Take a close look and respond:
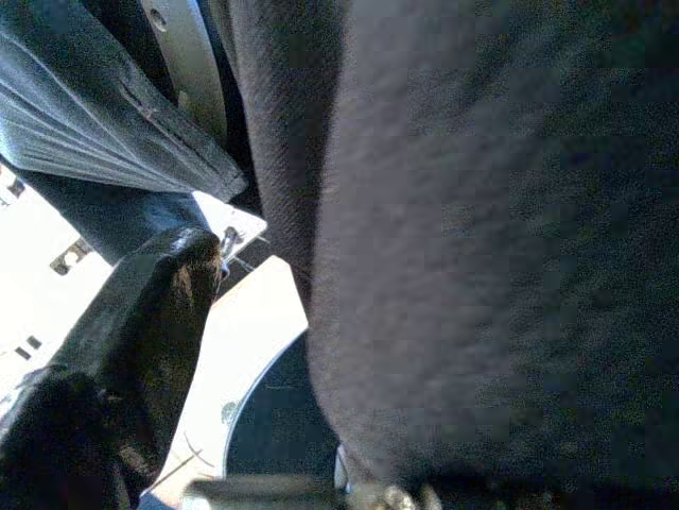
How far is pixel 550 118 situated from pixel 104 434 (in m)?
0.070

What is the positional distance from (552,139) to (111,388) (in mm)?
65

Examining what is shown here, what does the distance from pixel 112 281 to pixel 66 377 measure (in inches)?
0.81

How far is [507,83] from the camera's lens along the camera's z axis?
0.163ft

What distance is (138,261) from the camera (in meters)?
0.075

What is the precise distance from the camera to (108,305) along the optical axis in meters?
0.066

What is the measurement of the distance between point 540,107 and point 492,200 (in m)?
0.012

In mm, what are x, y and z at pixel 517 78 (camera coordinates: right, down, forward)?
(21, -20, 50)

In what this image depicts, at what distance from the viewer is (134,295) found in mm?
66

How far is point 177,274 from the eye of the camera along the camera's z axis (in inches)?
2.93

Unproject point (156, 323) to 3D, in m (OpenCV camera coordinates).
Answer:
(-0.028, 0.012, 0.066)

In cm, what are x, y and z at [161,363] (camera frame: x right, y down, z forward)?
(-2.9, 1.9, 6.9)

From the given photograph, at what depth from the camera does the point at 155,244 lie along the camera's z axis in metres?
0.082

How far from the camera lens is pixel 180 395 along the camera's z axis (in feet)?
0.241

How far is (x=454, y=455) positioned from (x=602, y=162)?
0.043m

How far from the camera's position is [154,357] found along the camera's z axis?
0.066m

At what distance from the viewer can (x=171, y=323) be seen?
72 millimetres
